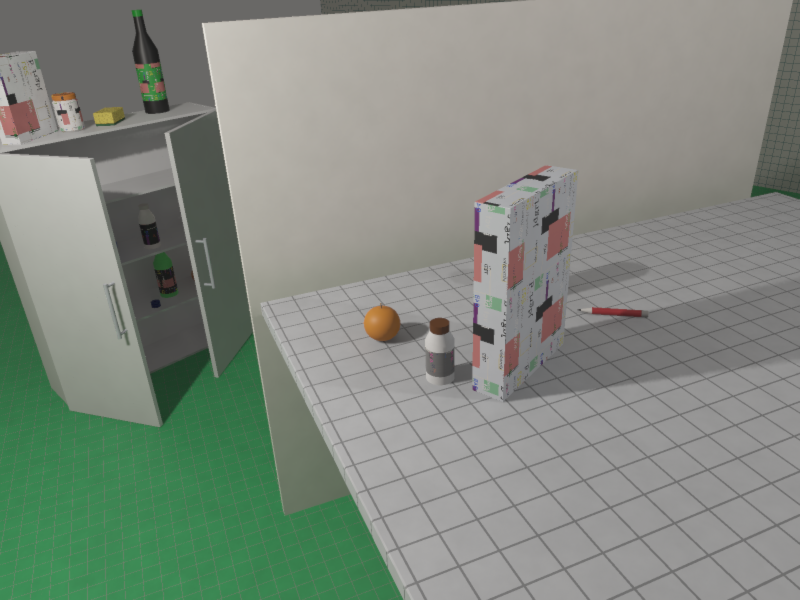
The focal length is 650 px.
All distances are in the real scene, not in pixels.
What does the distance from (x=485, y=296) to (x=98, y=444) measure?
4.886ft

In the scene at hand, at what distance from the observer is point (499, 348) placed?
3.026ft

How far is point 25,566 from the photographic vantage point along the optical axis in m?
1.527

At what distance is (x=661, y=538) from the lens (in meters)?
0.726

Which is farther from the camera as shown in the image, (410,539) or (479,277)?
(479,277)

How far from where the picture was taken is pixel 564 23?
1.374m

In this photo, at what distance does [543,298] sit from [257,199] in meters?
0.607

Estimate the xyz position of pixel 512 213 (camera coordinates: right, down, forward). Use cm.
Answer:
(14.3, -11.0, 82.9)

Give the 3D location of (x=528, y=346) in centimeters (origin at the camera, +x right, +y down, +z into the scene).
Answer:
(19.3, 7.0, 98.0)

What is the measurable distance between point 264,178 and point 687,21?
103.3 cm

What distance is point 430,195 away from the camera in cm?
141.9

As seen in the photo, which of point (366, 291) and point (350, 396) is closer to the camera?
point (350, 396)

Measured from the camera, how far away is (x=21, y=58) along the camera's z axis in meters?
1.750

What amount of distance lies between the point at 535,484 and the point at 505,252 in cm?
29.6

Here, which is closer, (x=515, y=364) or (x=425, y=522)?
(x=425, y=522)

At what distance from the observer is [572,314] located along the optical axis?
1.185 metres

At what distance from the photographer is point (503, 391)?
0.951 meters
